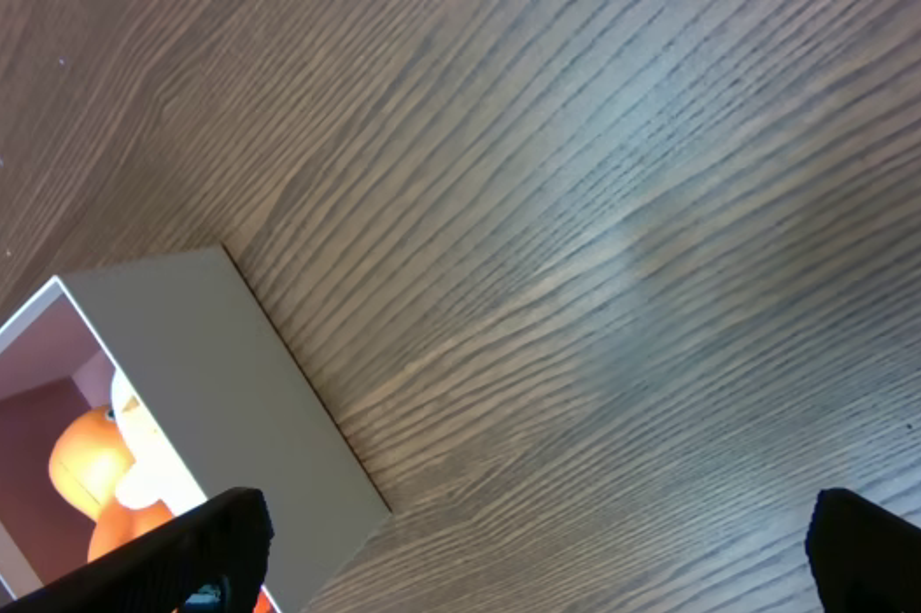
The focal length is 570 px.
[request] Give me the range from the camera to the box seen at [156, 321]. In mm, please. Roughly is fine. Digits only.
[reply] 271
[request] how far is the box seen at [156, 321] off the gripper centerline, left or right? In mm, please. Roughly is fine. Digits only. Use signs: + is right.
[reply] -181
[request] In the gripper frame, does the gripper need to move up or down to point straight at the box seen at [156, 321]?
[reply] down
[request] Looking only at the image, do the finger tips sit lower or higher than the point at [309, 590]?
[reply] higher
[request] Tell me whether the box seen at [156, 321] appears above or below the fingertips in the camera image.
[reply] above
